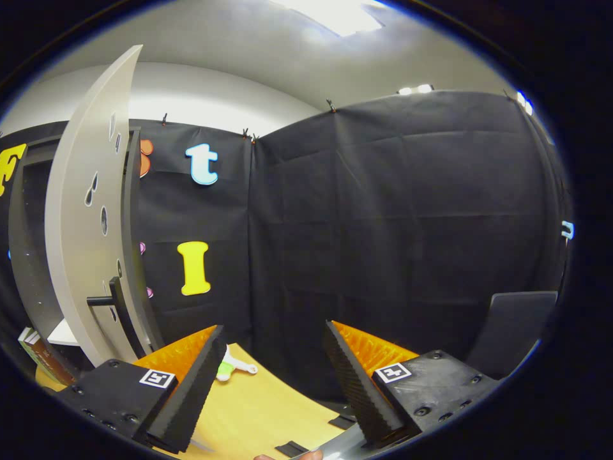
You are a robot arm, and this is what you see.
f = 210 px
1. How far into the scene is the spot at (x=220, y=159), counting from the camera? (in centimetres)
113.9 cm or so.
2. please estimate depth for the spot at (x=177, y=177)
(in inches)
About 37.6 in.
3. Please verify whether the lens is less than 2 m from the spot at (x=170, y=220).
yes
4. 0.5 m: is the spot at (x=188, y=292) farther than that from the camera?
yes
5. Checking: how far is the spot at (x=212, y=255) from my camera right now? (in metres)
It's roughly 1.094 m from the lens.
